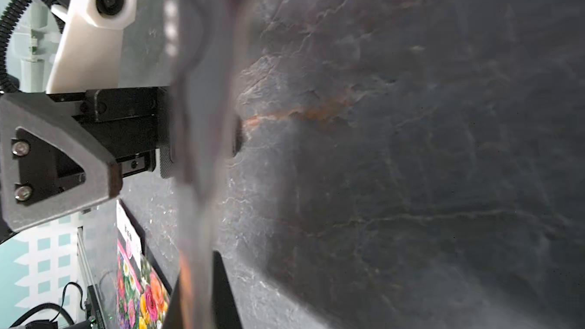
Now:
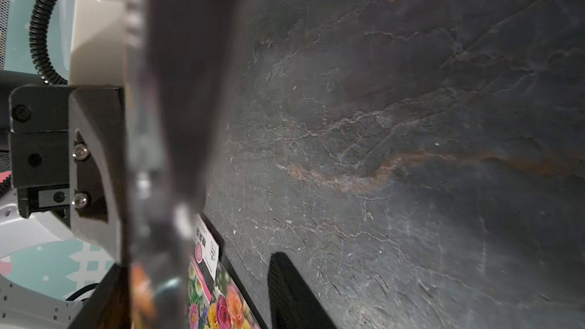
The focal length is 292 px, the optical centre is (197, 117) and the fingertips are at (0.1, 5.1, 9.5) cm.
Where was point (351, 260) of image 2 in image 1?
[225, 224]
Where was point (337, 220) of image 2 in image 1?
[213, 191]
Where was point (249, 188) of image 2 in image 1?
[155, 176]
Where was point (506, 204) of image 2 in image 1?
[305, 150]
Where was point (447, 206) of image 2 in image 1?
[274, 161]
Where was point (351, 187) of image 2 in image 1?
[219, 159]
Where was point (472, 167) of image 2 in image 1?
[285, 122]
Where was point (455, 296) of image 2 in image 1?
[286, 237]
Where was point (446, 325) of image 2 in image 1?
[283, 264]
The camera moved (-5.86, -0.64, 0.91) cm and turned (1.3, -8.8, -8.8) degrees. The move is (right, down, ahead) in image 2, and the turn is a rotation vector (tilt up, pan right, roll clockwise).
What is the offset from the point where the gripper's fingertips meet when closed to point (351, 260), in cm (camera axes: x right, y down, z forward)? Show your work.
In image 1: (225, 224)
Lens distortion: small
Without the rotation = (225, 224) rotated by (-1.3, 8.8, 8.8) degrees = (254, 241)
Shift in x = 254 - 351 = -97 px
Pixels from centre = 254 - 197 = 57 px
Depth = (focal length * move right - pixels from centre * move ahead) / shift = (292 * (-5.86) - 57 * 0.91) / (-97) = (-1711.12 - 51.87) / (-97) = -1762.99 / (-97) = 18.2 cm
Right of the camera ≈ 9.7 cm
Down from the camera ≈ 8.3 cm
From the fingertips = (right, down, depth) - fingertips = (9.7, 8.3, 18.2) - (0.1, 5.1, 9.5) = (9.6, 3.2, 8.7) cm
Between the fingers? no
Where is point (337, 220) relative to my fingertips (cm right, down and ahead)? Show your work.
In image 1: (213, 191)
Lens distortion: small
Without the rotation = (213, 191) rotated by (-1.3, 8.8, 8.8) degrees = (246, 205)
Shift in x = 246 - 337 = -91 px
Pixels from centre = 246 - 197 = 49 px
Depth = (focal length * move right - pixels from centre * move ahead) / shift = (292 * (-5.86) - 49 * 0.91) / (-91) = (-1711.12 - 44.59) / (-91) = -1755.71 / (-91) = 19.3 cm
Right of the camera ≈ 9.2 cm
Down from the camera ≈ 6.4 cm
From the fingertips = (right, down, depth) - fingertips = (9.2, 6.4, 19.3) - (0.1, 5.1, 9.5) = (9.1, 1.3, 9.8) cm
Between the fingers? no
